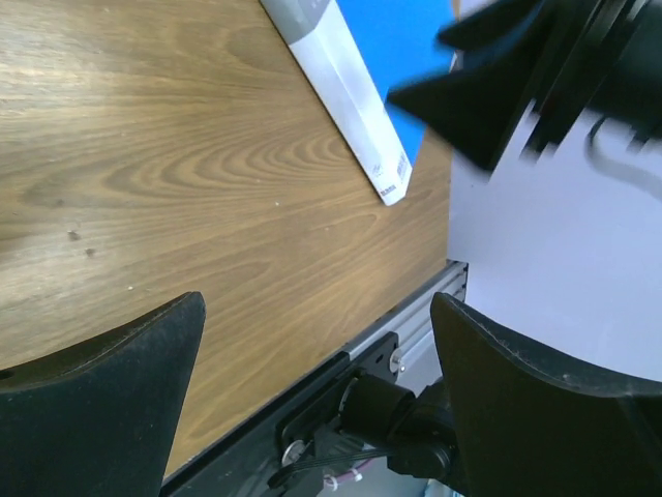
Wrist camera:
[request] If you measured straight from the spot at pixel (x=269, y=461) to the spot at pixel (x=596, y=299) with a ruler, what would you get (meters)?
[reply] Around 0.470 m, point to point.
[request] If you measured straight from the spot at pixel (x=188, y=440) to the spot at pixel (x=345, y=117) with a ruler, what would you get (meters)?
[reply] Around 0.258 m, point to point.
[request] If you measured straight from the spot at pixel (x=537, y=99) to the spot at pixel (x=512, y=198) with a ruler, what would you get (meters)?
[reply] Around 0.419 m, point to point.
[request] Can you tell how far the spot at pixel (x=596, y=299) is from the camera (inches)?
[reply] The camera is 21.3 in from the spot at pixel (x=596, y=299).
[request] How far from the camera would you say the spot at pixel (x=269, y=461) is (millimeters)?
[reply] Roughly 338 mm from the viewpoint.
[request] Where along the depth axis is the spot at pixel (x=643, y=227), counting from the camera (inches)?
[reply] Depth: 19.1 in.
